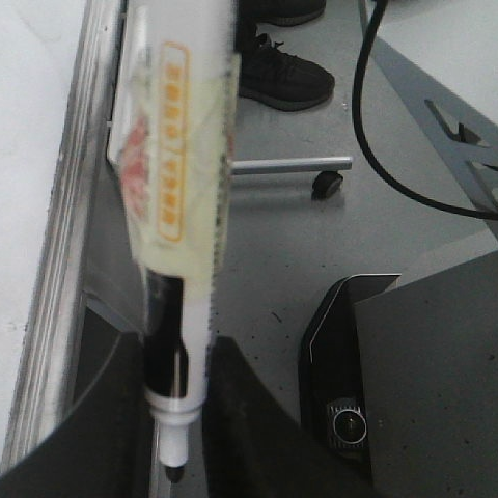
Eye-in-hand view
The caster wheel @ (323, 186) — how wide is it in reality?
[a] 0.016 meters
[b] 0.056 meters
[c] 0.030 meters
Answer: b
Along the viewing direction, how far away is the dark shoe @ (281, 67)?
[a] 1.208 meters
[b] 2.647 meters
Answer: a
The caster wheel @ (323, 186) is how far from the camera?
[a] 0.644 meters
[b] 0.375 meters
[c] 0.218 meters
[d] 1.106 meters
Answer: d
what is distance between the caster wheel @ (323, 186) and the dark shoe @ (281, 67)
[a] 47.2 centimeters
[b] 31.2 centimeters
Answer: b
